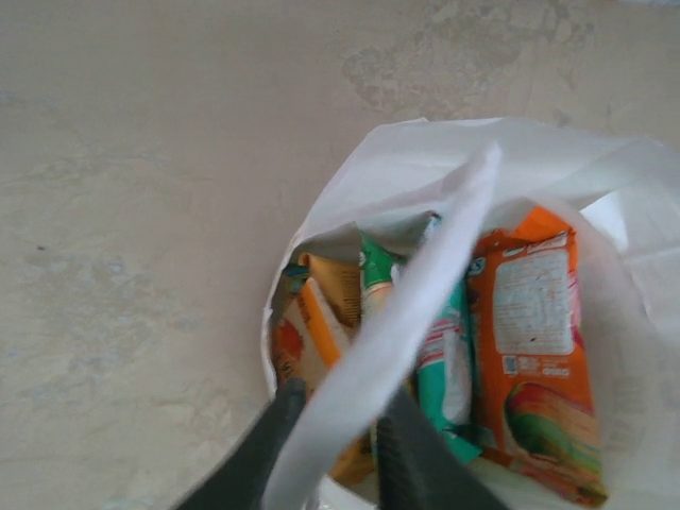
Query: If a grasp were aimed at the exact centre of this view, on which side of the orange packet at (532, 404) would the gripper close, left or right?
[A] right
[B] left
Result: [B] left
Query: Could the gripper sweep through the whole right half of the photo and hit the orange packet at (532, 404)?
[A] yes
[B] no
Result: [A] yes
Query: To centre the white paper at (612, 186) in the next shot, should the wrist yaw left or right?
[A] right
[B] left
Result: [A] right
